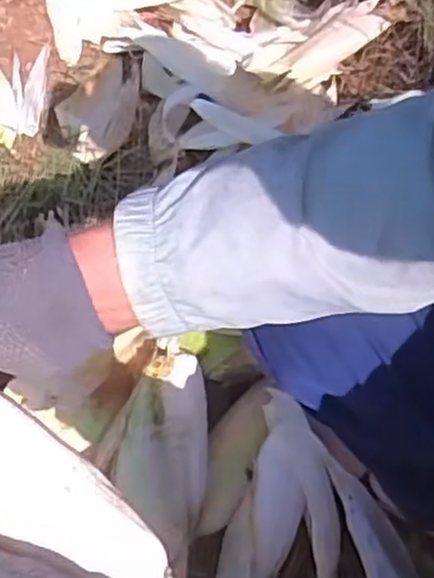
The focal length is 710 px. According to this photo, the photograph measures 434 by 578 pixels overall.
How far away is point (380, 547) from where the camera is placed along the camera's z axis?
0.654m

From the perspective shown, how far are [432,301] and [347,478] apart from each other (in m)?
0.348

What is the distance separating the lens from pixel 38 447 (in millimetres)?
331

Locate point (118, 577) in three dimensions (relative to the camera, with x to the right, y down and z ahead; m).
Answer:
(-0.044, 0.127, 0.329)

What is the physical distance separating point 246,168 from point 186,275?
0.190 ft

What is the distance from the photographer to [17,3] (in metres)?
1.178

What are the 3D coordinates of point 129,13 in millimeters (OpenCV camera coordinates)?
(-140, -442, 1101)

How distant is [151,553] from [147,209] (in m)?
0.159

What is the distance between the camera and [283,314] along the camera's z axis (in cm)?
35.2

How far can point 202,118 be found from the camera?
0.923 m

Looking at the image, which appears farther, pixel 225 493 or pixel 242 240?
pixel 225 493

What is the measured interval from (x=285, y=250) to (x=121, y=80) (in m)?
0.771

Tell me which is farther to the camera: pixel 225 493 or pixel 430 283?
pixel 225 493

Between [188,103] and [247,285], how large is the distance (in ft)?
2.169

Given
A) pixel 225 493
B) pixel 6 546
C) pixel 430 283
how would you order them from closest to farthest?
pixel 6 546, pixel 430 283, pixel 225 493

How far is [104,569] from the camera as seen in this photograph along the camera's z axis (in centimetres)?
32.7

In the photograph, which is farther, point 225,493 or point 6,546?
point 225,493

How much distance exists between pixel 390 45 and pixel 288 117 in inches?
7.78

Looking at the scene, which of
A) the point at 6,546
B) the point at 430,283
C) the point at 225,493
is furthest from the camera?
the point at 225,493

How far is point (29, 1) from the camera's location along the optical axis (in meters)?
1.177

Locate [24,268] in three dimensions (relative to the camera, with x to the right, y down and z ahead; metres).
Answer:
(-0.086, -0.010, 0.317)

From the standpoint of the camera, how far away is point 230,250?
32.2 centimetres

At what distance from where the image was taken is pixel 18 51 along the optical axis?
3.614ft
